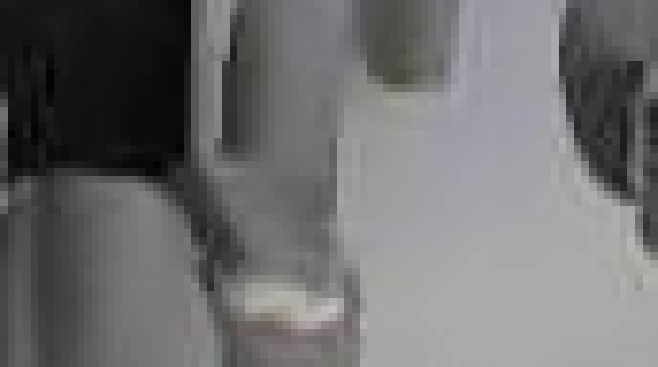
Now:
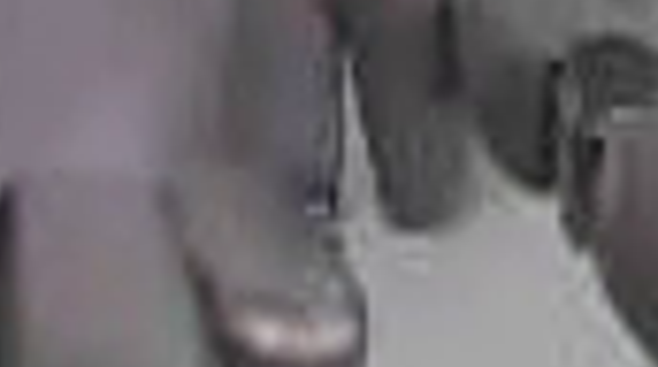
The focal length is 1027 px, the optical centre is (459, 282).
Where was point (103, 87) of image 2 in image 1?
out of view
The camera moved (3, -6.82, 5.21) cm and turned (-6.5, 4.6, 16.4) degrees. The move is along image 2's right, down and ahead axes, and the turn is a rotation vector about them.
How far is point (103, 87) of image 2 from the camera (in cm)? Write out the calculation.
In image 1: out of view, so can't triangulate
Depth ≈ 11.8 cm
